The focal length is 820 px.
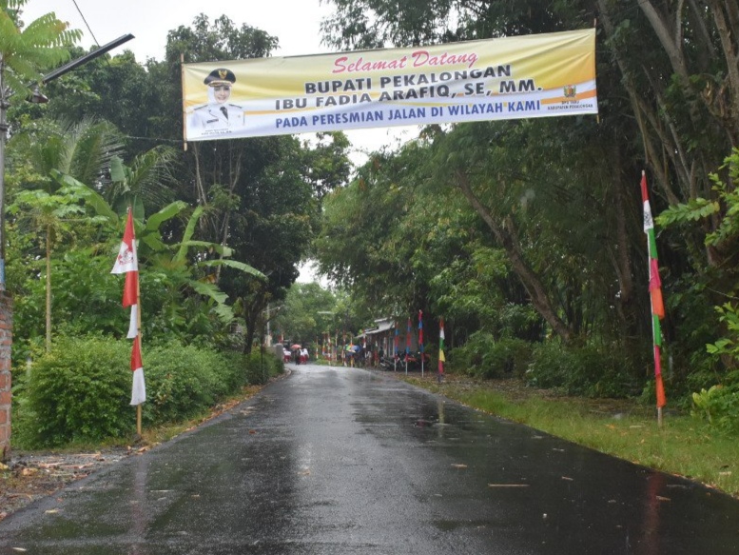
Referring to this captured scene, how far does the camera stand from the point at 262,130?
11.5m

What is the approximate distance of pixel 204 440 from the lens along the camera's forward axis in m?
11.5

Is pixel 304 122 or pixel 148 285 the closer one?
pixel 304 122

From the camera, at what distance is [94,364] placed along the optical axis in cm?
1215

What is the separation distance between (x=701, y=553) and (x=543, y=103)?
735 cm

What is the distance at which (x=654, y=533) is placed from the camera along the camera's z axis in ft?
19.1

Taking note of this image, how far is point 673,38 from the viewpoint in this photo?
12.2 m

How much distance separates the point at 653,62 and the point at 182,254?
10928 mm

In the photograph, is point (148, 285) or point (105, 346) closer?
point (105, 346)

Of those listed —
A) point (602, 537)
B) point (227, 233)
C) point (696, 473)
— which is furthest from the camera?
point (227, 233)

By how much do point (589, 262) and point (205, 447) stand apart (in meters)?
12.5

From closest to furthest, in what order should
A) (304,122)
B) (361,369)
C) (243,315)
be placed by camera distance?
(304,122) → (243,315) → (361,369)

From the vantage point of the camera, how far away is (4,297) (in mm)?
8969

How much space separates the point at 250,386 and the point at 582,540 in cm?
2281

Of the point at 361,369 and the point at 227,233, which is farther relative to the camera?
the point at 361,369

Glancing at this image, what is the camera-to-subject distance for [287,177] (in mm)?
26429

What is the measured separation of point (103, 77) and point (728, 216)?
1915 cm

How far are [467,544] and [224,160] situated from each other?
2110 centimetres

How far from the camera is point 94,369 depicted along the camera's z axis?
12086mm

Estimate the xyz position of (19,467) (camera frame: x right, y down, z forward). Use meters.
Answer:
(-3.88, 2.11, 9.04)

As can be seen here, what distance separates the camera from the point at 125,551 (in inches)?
208

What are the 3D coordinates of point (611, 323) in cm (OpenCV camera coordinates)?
(592, 112, 2033)

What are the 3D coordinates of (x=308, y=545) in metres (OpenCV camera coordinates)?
(-0.40, 1.77, 5.41)
